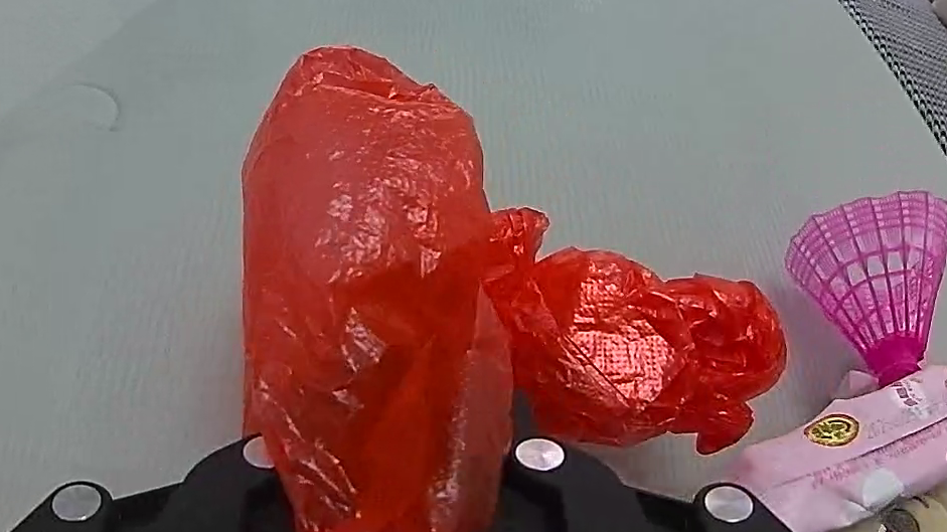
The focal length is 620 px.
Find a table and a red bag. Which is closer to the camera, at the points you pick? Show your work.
Table: pixel (20, 210), depth ≈ 20.9 cm
Red bag: pixel (372, 311), depth ≈ 8.0 cm
Compare the depths: 8.0 < 20.9
Closer: red bag
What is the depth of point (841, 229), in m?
0.178
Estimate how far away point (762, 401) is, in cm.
17.7
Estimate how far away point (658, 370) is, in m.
0.116
